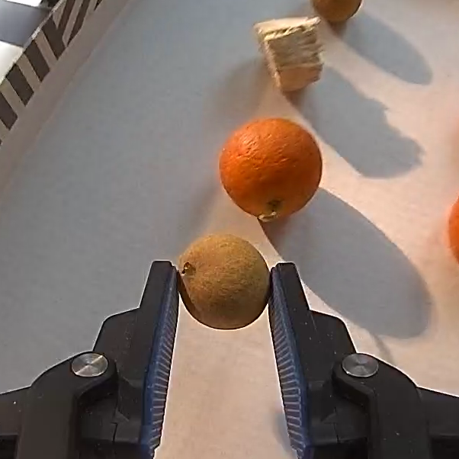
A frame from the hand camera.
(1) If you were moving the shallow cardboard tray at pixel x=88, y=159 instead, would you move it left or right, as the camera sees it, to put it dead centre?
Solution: Right
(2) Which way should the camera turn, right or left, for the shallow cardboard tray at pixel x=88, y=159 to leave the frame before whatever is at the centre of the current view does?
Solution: Right
